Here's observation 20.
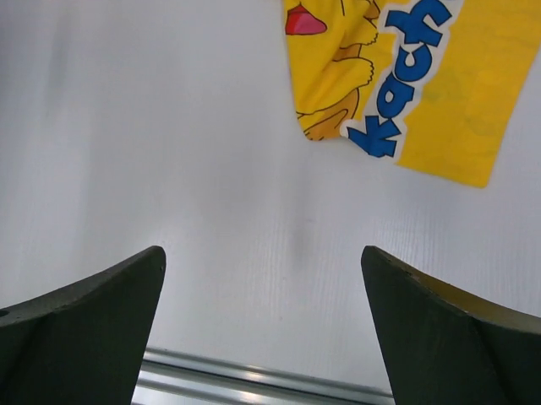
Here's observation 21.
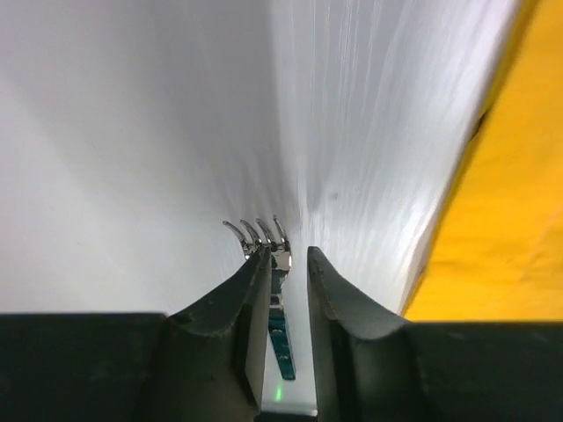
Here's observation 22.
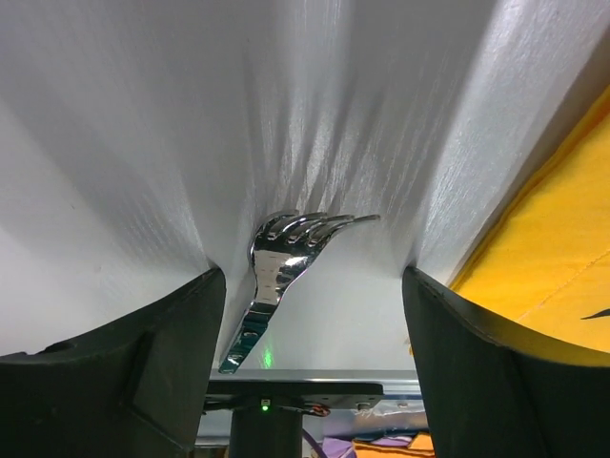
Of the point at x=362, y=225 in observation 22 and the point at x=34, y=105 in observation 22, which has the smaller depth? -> Closer: the point at x=34, y=105 in observation 22
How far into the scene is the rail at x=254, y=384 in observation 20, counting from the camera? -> Estimated at 14.7 in.
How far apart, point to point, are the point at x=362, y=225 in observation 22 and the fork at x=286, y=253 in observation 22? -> 1.1 in
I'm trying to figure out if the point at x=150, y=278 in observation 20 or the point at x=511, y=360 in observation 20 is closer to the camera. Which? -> The point at x=511, y=360 in observation 20, I think.
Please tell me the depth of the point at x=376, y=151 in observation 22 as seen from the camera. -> About 3.6 in.
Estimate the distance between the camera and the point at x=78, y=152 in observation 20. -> Roughly 16.8 in from the viewpoint.
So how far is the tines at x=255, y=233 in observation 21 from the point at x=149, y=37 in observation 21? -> It comes to 3.7 in.
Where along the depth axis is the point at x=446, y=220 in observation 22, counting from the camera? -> It's about 4.5 in away.
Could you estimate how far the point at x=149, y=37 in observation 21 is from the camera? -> 4.3 in, roughly.
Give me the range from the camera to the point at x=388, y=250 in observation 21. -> Somewhere near 6.8 in.
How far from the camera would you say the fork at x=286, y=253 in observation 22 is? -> It's 5.1 in away.
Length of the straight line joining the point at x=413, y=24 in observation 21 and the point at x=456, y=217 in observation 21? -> Just about 3.4 in.
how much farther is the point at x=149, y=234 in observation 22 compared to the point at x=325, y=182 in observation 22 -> The point at x=149, y=234 in observation 22 is 0.9 in farther back.
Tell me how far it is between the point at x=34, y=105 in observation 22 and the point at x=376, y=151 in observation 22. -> About 3.0 in apart.
